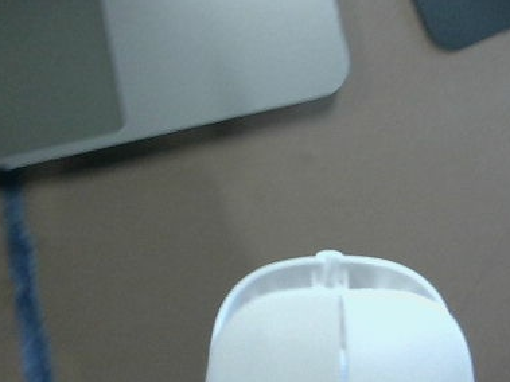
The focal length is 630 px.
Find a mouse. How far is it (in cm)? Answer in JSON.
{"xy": [339, 351], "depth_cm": 13.8}
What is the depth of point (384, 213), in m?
0.239
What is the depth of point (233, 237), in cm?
23.3
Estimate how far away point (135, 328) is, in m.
0.224
